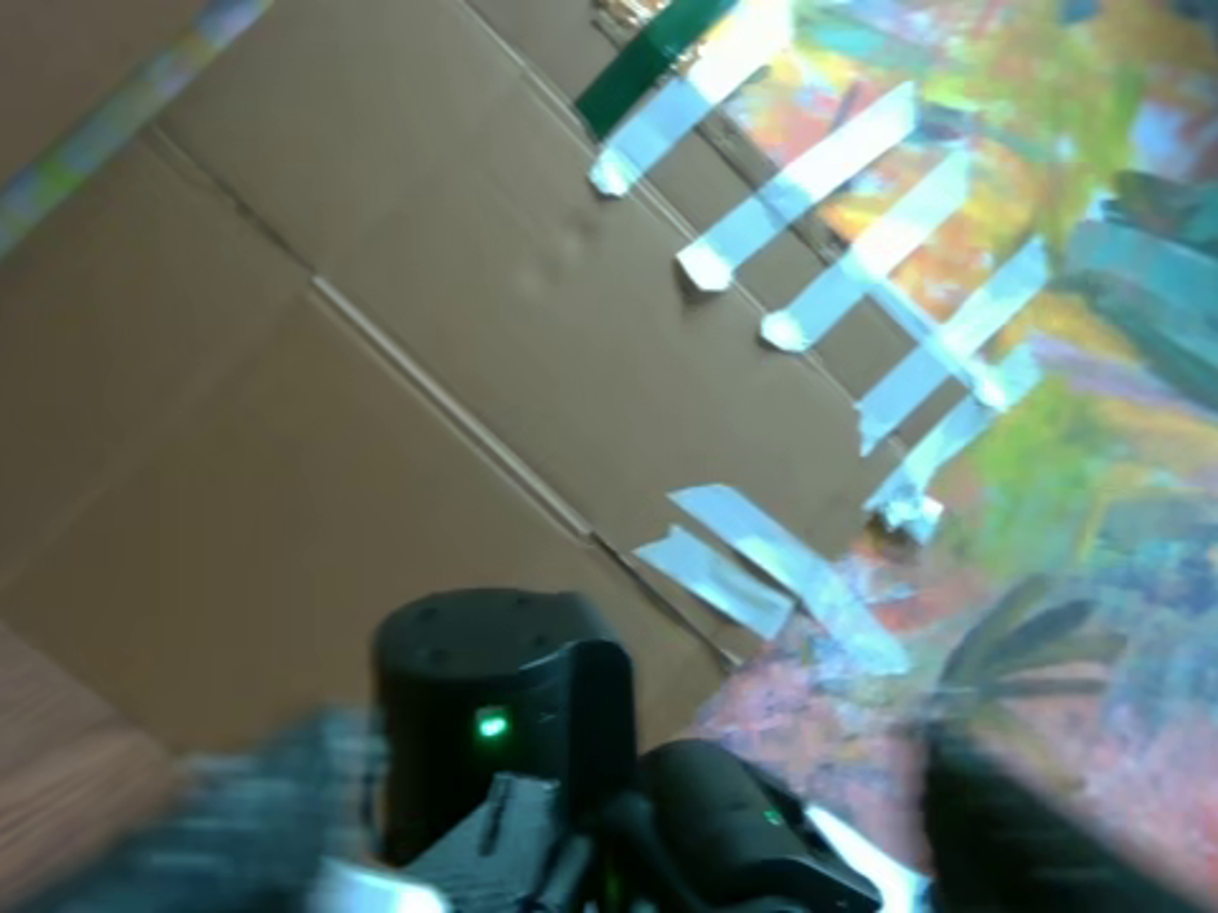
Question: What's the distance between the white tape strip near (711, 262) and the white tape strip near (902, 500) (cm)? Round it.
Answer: About 34 cm

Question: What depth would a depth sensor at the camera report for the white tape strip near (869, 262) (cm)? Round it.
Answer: About 93 cm

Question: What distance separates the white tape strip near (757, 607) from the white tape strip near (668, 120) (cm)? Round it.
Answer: About 54 cm

